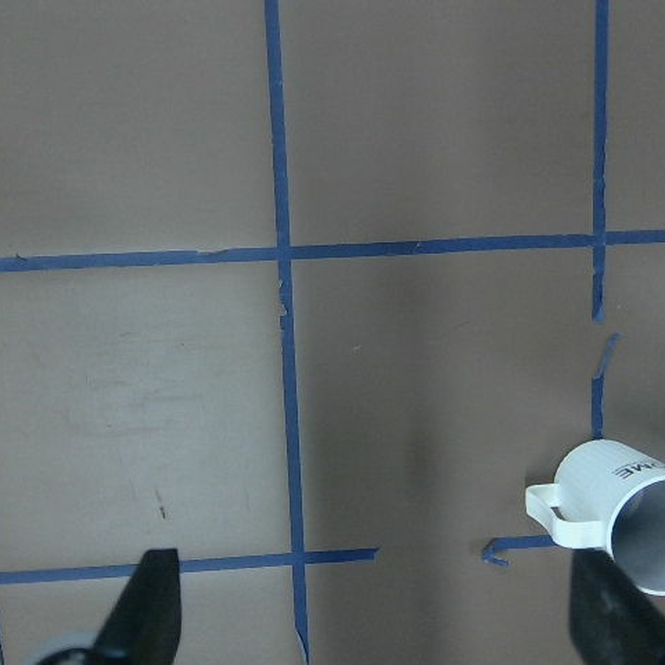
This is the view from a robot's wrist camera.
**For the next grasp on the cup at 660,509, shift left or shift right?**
Right.

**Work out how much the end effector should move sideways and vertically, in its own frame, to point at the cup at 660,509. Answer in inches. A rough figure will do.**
Right 9 inches, then down 4 inches.

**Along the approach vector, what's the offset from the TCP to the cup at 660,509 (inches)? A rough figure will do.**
About 12 inches.

